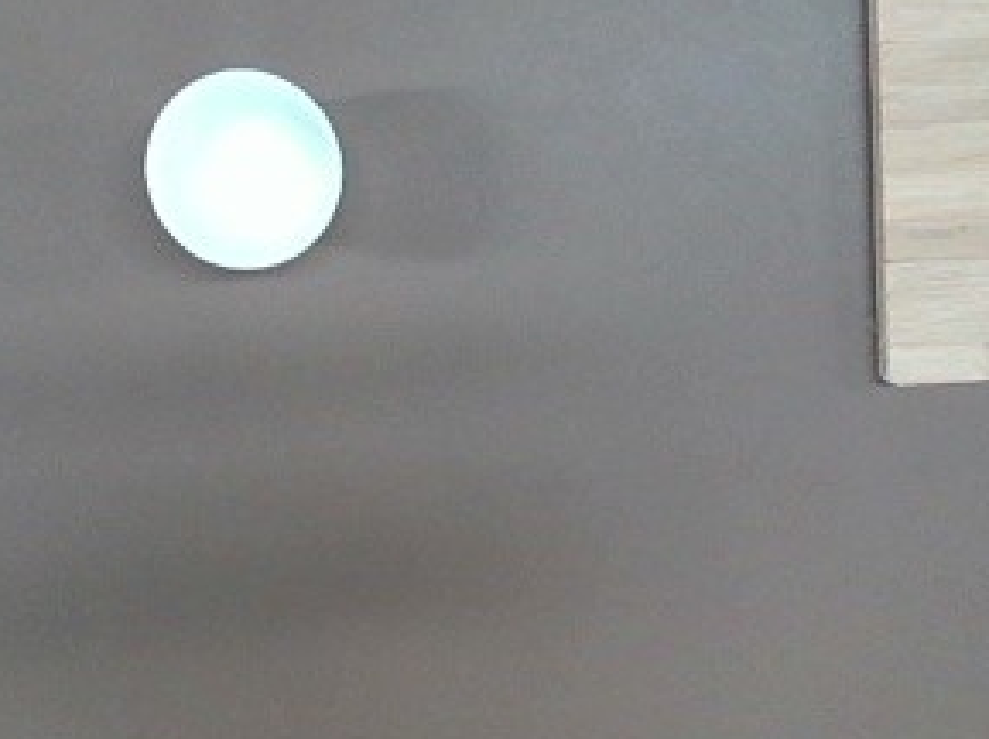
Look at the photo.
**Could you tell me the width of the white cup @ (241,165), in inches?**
~3.0 in.

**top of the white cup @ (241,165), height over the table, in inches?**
~3.0 in.

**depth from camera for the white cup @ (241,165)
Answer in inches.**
~20.7 in.

